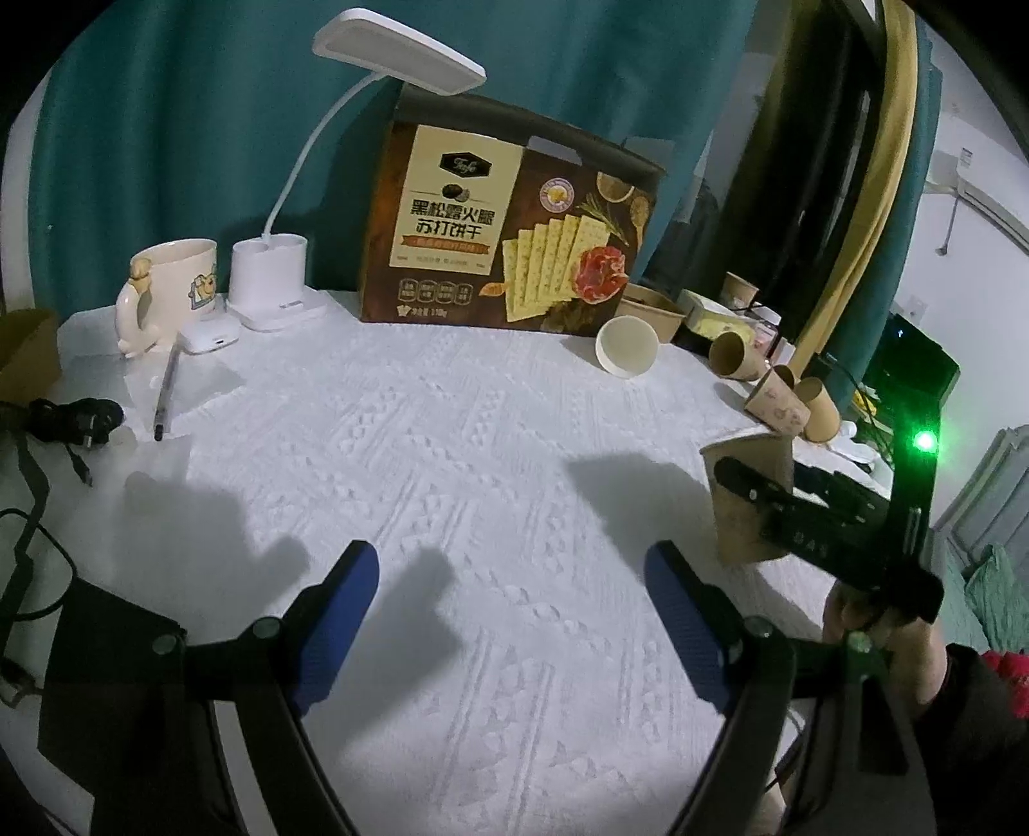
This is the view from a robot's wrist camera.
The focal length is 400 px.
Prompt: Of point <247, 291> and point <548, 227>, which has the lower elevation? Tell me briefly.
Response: It's point <247, 291>.

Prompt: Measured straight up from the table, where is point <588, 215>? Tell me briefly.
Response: Its height is 0.16 meters.

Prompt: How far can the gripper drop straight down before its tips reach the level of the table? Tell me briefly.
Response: The drop is 0.07 meters.

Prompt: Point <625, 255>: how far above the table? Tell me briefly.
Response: Its height is 0.12 meters.

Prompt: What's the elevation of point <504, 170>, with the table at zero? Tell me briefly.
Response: Its height is 0.18 meters.

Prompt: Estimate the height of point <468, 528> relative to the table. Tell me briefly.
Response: It's 0.00 meters up.

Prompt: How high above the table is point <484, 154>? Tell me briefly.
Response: It's 0.19 meters up.

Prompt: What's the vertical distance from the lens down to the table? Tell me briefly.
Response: It's 0.18 meters up.

